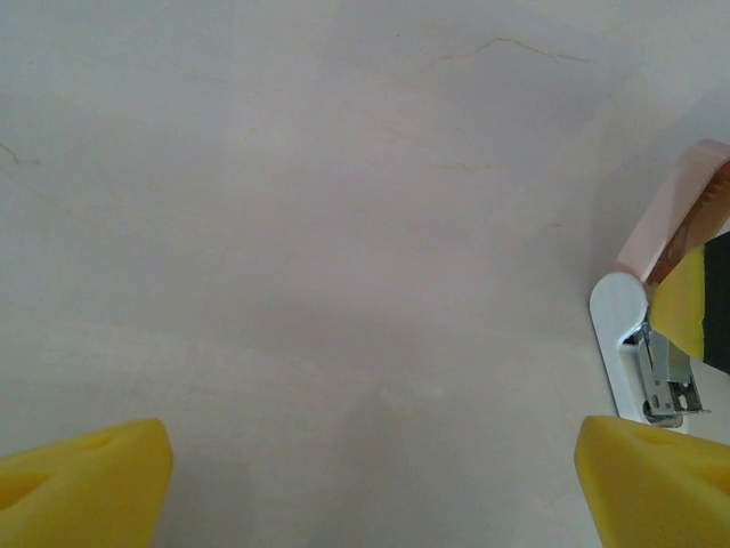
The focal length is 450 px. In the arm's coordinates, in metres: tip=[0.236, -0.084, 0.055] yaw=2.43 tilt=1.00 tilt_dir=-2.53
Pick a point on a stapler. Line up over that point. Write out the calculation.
Stapler: pixel (655, 391)
Spot straight below the gripper: (320, 462)
Error right in the image ≈ 0.120 m
Error up in the image ≈ 0.026 m
Image right, in the arm's axes = (cos(yaw), sin(yaw)) = (cos(2.43), sin(2.43)) = (-0.757, 0.653)
Image up, in the arm's axes = (-sin(yaw), cos(yaw)) = (-0.653, -0.757)
Move = error right × image right + error up × image up = 0.120 × (-0.757, 0.653) + 0.026 × (-0.653, -0.757) = (-0.108, 0.059) m
Goal = tip + move = (0.236, -0.084) + (-0.108, 0.059) = (0.128, -0.025) m
Length of the move = √((-0.108)² + 0.059²) = 0.123 m
Already lined up (within 0.02 m)? 0.123 ≥ 0.02, so no
